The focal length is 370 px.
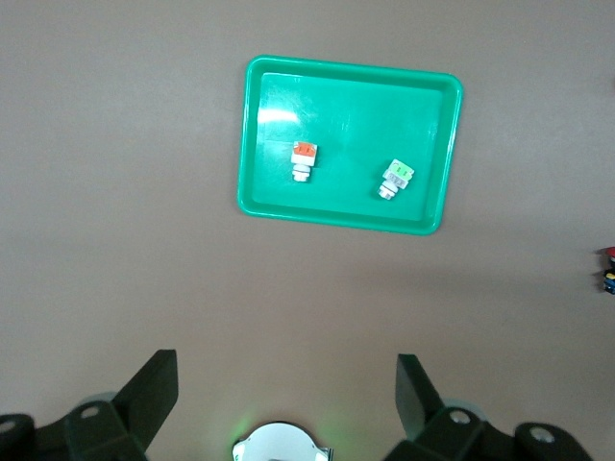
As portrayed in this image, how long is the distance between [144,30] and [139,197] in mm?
270

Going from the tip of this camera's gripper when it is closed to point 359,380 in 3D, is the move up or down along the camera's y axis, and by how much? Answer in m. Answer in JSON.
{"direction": "down", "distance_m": 0.214}

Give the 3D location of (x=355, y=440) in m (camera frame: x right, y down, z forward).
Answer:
(0.088, 0.405, 0.729)

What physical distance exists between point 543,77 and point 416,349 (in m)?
0.499

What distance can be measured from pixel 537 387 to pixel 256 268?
568mm

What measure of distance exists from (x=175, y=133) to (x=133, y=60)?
0.132m

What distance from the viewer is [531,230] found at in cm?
62.9

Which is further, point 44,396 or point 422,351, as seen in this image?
point 44,396

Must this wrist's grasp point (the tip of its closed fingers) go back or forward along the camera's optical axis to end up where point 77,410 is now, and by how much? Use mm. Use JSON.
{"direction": "back", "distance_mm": 60}

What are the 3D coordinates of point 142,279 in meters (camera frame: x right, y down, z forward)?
(-0.307, 0.083, 0.678)

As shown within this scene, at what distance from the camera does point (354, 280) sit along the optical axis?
2.169 feet

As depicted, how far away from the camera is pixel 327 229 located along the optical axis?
0.644 meters

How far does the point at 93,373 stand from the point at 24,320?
6.44 inches

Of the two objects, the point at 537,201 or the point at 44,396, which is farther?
the point at 44,396

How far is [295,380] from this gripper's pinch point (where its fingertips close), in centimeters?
58.5

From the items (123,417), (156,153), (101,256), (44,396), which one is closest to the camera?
(123,417)

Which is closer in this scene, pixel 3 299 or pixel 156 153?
pixel 156 153

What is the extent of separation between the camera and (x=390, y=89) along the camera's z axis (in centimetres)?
59.3

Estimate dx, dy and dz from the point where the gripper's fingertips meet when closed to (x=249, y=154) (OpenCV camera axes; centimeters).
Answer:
(-9.0, -19.5, 44.9)

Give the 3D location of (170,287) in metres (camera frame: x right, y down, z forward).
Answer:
(-0.256, 0.097, 0.679)

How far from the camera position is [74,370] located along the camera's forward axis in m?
0.724

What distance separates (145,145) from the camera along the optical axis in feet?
2.061

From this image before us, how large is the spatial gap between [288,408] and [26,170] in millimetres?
644

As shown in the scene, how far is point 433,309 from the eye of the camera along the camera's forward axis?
26.20 inches

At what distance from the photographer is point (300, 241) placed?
2.136 feet

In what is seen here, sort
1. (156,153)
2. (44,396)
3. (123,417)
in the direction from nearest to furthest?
(123,417)
(156,153)
(44,396)

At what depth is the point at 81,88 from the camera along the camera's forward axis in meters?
0.613
